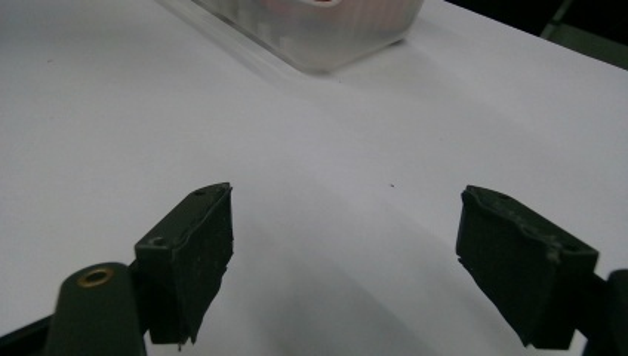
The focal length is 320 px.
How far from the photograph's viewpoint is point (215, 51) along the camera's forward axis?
244mm

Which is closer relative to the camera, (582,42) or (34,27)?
(34,27)

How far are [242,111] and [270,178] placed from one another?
5.8 centimetres

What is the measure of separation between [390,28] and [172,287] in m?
0.259

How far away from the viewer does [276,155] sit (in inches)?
7.04

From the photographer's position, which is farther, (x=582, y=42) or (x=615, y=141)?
(x=582, y=42)

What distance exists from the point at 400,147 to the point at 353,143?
29 millimetres

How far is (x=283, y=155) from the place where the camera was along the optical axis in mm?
180

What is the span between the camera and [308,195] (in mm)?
162

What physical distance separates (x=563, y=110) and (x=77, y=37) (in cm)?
37.3

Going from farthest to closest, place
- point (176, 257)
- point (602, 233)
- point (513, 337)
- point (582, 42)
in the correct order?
point (582, 42)
point (602, 233)
point (513, 337)
point (176, 257)

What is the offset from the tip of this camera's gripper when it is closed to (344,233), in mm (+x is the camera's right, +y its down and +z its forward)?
(5, 19, 37)

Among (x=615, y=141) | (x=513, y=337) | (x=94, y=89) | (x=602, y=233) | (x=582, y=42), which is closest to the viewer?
(x=513, y=337)

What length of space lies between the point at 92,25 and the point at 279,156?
0.200 metres

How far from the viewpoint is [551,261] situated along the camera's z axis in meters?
0.064

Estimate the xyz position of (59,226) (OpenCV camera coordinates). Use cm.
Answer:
(-10.8, 2.1, 13.6)

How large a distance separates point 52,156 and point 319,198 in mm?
136

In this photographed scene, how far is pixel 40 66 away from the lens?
0.208 m

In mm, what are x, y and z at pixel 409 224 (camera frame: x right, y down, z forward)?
(47, 23, 157)

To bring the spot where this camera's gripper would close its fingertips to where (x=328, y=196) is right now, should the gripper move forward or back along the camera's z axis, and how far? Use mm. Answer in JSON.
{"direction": "forward", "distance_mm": 51}

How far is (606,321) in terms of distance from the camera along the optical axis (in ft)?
0.197

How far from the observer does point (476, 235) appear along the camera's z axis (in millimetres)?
87

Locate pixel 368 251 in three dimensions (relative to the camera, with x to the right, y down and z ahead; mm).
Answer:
(24, 33, 144)

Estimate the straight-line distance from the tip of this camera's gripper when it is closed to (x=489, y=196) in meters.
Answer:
0.046

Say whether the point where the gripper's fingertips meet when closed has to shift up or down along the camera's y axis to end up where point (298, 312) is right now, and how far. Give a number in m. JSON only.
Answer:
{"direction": "down", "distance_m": 0.045}

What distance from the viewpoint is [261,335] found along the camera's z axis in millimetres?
116
